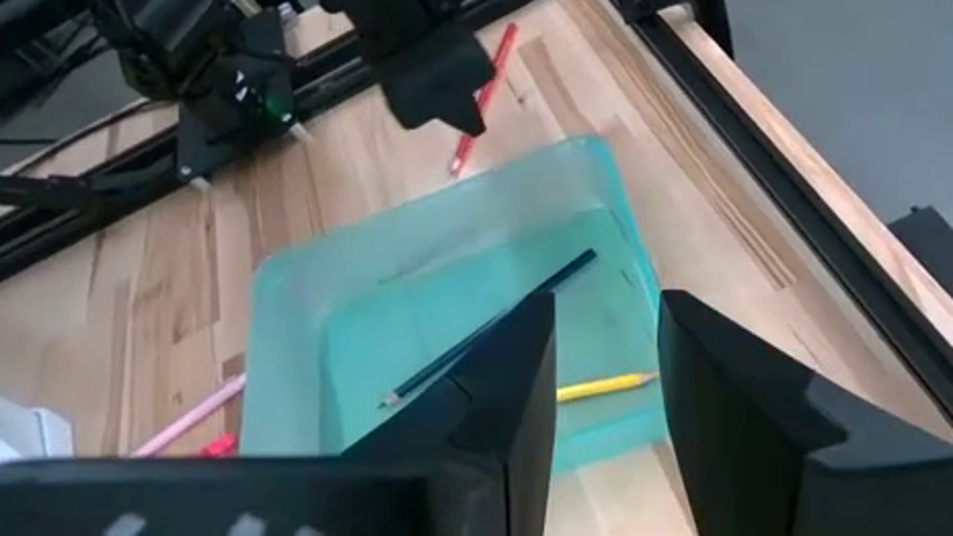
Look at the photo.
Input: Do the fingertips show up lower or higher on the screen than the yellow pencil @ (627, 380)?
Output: higher
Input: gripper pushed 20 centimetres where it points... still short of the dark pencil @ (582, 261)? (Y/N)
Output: Y
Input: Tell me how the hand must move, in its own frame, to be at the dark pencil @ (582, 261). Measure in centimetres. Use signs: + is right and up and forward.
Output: [1.0, -14.1, 31.9]
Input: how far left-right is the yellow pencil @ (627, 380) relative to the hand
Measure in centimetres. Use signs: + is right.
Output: 3.4
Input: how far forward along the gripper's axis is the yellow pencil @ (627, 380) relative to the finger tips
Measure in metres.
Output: 0.243
